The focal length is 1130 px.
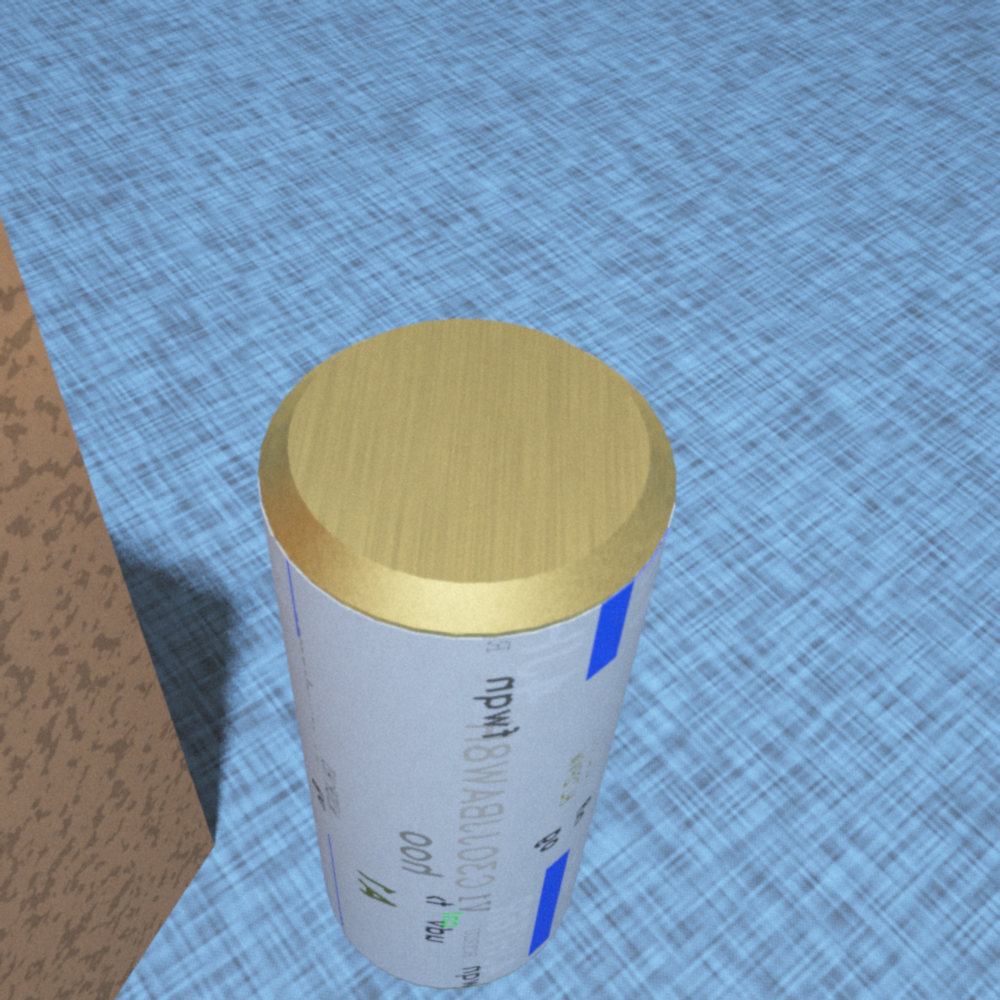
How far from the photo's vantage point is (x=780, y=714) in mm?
272

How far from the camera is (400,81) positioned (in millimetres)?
449

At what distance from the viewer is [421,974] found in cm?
21.7

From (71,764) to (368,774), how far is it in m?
0.050

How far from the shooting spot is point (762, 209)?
1.330 ft

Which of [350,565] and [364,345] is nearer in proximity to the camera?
[350,565]

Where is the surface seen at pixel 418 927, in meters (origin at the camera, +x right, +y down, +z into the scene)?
(-0.014, 0.075, 0.198)

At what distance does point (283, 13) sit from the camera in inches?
18.86

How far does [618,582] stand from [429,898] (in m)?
0.083

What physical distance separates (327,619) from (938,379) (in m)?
0.273

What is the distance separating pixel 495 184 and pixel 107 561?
27.8 cm

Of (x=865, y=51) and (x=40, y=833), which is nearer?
(x=40, y=833)

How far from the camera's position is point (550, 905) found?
209mm

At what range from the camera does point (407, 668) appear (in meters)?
0.134

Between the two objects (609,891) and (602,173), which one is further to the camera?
(602,173)

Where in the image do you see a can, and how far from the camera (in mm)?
(460, 625), 127 mm

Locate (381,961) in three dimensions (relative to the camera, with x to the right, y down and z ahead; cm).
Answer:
(-2.3, 9.0, 22.0)

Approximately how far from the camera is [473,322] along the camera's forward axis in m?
0.155
